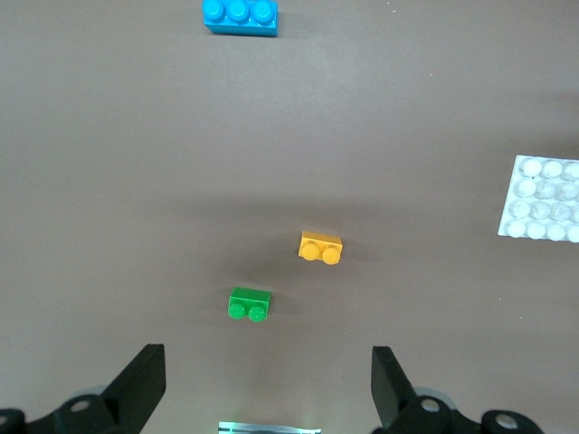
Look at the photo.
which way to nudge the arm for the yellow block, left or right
right
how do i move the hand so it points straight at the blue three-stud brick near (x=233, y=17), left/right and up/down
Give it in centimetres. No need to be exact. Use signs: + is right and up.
-6, 30
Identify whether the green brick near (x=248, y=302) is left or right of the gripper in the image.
left
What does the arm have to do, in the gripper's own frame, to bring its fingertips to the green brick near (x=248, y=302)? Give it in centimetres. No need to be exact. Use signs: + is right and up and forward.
-6, -10, 38
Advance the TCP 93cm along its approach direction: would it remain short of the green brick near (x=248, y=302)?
no
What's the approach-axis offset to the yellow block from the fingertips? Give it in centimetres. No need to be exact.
36
